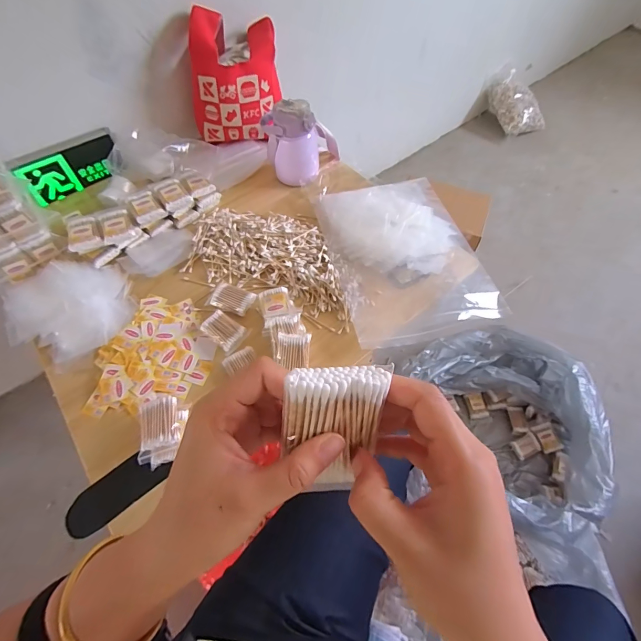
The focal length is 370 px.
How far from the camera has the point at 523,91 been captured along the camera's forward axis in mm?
1720

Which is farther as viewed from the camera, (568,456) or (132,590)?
(568,456)

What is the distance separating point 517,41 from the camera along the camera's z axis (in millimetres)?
1646

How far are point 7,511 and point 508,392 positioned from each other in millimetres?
1422

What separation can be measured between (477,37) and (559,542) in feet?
6.05

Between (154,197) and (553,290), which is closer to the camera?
(154,197)

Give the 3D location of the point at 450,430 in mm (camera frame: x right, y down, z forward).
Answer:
(67, 55, 189)

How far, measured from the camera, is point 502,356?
1.14 m

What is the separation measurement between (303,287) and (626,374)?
1066 mm

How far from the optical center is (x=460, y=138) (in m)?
1.78

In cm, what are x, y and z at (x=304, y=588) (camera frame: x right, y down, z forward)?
(-1.7, 29.0, 41.6)

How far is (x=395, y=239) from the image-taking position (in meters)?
0.71

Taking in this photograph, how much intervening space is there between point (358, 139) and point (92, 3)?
95.9 cm

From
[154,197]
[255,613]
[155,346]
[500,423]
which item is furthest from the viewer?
[500,423]

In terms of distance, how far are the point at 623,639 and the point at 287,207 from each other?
0.88m

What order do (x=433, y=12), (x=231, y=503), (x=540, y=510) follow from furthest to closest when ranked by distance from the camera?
(x=433, y=12) > (x=540, y=510) > (x=231, y=503)

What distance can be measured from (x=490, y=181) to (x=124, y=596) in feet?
6.16

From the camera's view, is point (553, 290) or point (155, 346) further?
point (553, 290)

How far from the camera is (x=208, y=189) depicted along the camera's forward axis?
0.80m

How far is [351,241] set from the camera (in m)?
0.72

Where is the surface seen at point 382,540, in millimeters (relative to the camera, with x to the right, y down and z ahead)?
(31, 107, 186)

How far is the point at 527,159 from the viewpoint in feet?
5.56

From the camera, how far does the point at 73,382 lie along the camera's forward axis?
64.0 cm
